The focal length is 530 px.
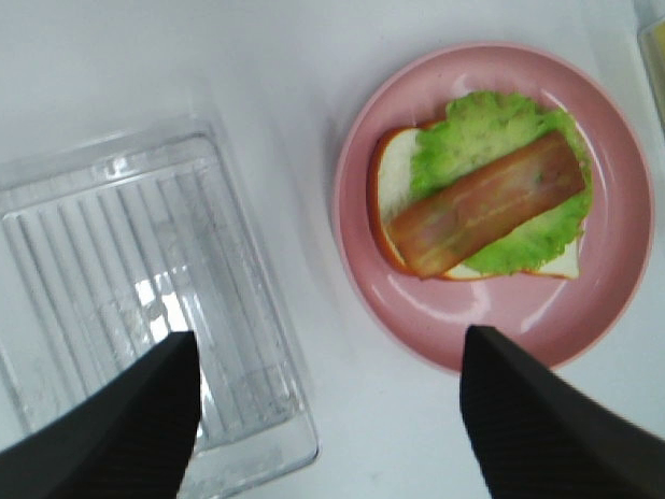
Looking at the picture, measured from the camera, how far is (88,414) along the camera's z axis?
3.30 inches

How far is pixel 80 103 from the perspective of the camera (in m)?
0.302

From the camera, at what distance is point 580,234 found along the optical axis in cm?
33.9

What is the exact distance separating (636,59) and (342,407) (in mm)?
313

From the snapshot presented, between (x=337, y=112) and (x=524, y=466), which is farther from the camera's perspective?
(x=337, y=112)

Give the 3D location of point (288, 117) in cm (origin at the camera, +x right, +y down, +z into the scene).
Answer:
(-2.7, -8.2, 32.6)

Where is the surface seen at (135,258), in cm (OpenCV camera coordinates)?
(-11.6, 0.5, 31.2)

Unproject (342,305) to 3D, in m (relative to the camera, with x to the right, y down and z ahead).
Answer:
(0.006, 0.036, 0.339)

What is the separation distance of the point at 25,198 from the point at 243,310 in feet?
0.453

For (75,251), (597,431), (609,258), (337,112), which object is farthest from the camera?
(609,258)

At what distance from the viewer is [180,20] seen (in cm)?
31.1

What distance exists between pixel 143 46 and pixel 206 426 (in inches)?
8.98

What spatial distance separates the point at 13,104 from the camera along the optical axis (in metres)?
0.296

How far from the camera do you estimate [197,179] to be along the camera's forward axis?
0.317 metres

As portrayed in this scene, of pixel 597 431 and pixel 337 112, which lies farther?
pixel 337 112

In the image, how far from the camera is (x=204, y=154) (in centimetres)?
31.7

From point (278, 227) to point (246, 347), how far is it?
0.076 meters

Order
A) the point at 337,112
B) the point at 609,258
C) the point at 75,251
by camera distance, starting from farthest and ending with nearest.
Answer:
1. the point at 609,258
2. the point at 337,112
3. the point at 75,251

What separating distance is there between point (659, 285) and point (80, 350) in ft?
1.263

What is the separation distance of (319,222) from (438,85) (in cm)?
11.5

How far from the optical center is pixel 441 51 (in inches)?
12.22

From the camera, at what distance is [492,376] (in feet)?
0.340

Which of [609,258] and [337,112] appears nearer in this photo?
[337,112]
